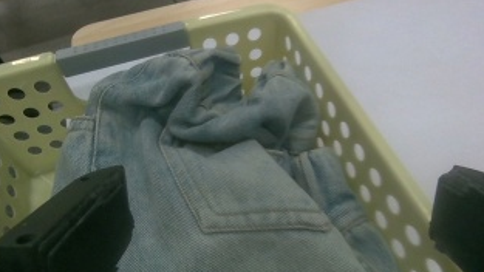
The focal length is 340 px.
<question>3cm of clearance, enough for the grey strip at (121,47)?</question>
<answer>yep</answer>
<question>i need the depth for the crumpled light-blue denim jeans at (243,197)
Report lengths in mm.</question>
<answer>145mm or so.</answer>
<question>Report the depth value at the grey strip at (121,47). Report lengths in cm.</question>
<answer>Depth: 20.1cm.</answer>
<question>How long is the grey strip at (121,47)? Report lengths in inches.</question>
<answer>close to 3.1in</answer>
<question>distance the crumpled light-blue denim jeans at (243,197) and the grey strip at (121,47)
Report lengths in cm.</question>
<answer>~12.4cm</answer>
